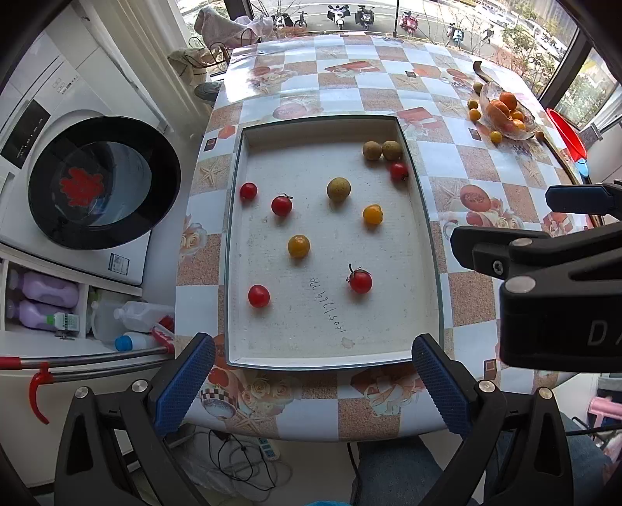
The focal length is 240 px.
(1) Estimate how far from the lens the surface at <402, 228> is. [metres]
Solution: 0.257 m
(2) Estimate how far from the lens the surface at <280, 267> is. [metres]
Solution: 0.258 m
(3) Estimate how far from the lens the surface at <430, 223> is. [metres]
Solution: 0.258 m
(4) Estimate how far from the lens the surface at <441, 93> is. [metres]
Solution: 0.308 m
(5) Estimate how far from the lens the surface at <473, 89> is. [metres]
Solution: 0.309 m
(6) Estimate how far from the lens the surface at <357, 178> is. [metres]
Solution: 0.275 m
